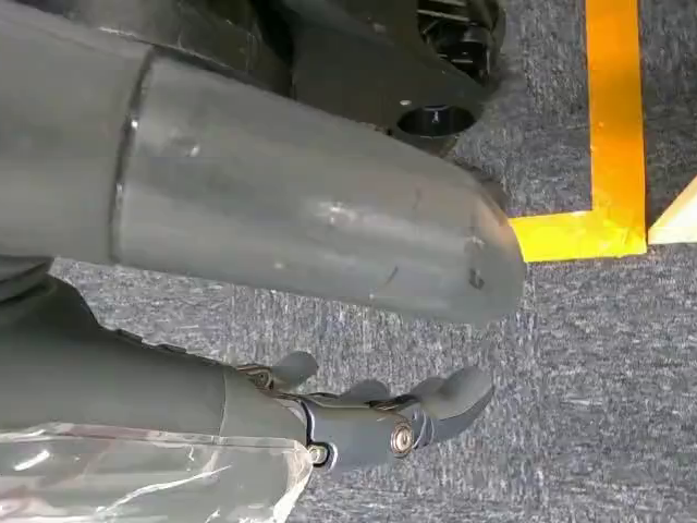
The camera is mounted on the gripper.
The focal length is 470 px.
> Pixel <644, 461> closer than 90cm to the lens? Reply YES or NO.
YES
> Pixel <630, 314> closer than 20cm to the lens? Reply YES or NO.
NO
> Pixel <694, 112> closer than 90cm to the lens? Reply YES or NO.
YES
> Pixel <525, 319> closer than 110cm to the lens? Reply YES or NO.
YES
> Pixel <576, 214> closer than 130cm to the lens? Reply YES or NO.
YES
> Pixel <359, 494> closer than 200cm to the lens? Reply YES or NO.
YES
